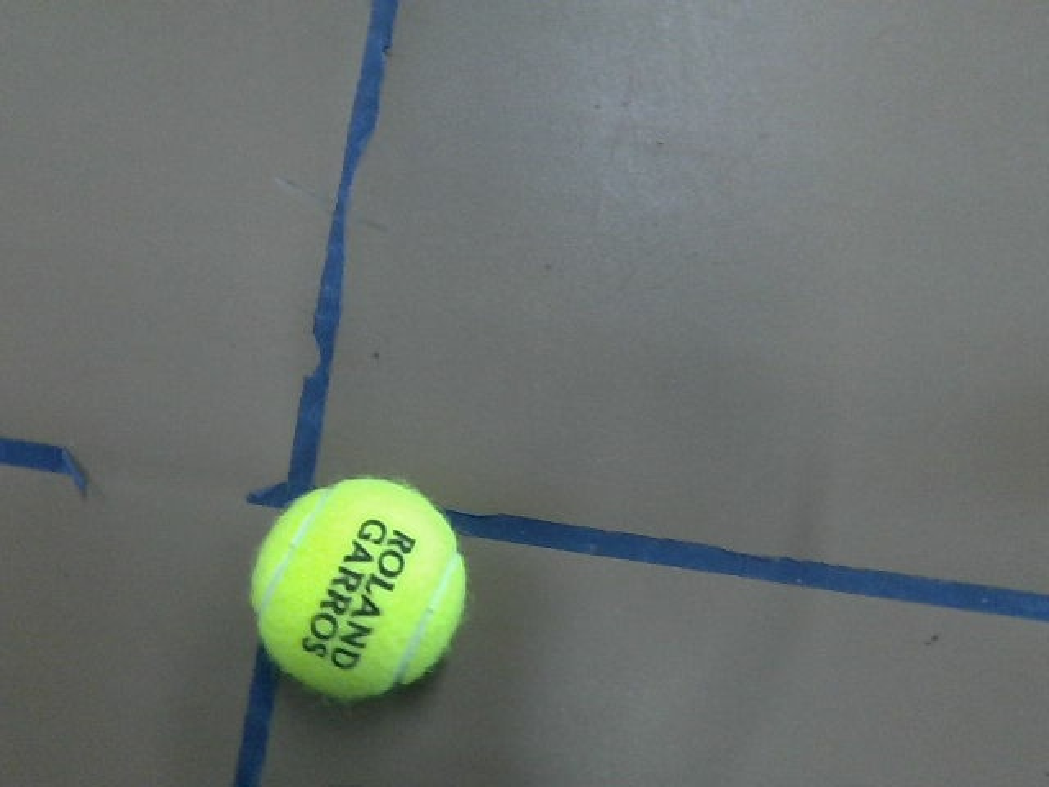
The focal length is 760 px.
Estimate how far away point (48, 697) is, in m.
0.285
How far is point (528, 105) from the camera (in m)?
0.301
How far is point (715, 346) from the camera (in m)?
0.293
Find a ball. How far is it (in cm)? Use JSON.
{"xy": [358, 581], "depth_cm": 22.4}
